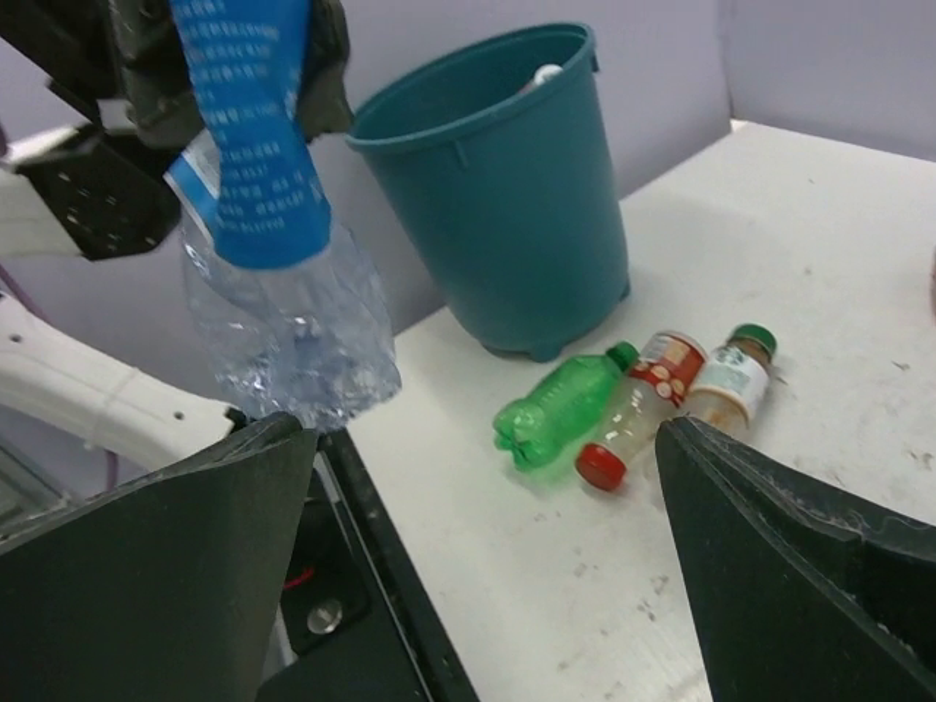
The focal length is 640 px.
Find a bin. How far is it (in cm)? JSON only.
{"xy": [509, 192], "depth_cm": 51.9}
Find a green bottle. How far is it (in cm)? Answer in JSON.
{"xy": [555, 417], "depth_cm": 53.5}
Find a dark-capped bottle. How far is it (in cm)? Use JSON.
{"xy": [733, 378], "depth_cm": 49.8}
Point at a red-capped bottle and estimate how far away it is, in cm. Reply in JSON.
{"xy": [626, 417], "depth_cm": 52.4}
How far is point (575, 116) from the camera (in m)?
0.527
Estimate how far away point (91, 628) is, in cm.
6.8
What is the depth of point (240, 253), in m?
0.130
